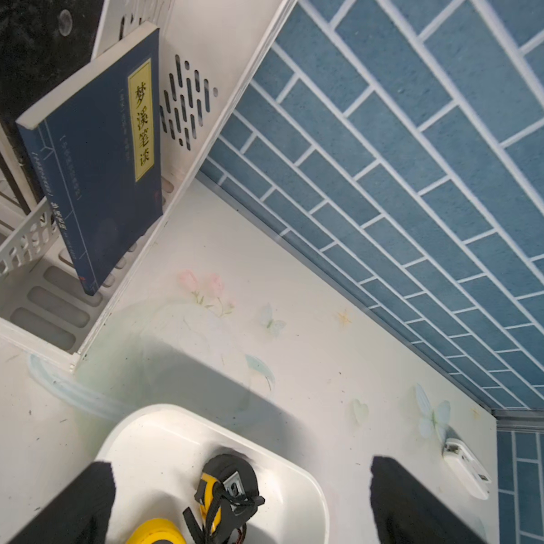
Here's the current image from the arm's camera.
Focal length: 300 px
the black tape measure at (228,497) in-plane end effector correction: left: 0.013 m, down: 0.223 m
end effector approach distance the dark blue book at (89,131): 0.157 m
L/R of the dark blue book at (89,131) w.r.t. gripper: left
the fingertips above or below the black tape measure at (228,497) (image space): above
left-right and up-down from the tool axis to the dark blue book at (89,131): left: 0.098 m, up: 0.086 m
